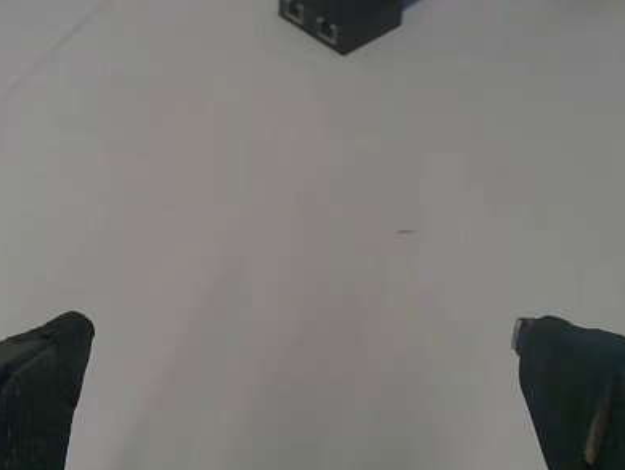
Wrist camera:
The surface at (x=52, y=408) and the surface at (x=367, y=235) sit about 0.19 m from each other.
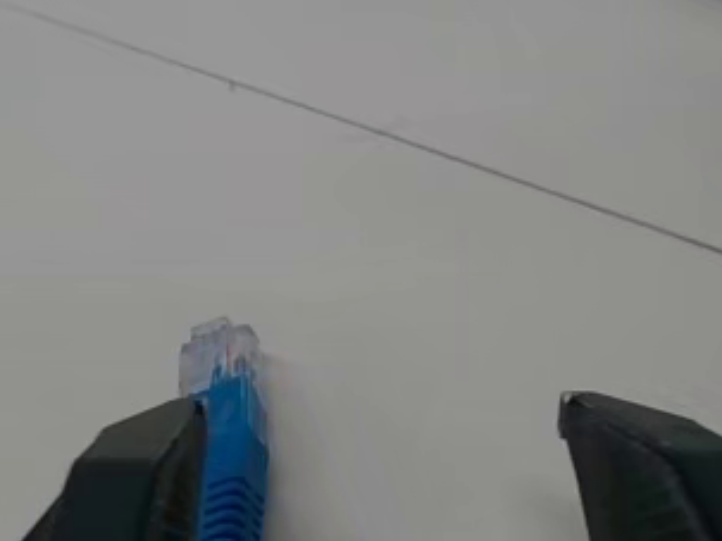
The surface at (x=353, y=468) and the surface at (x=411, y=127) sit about 0.10 m from each other.
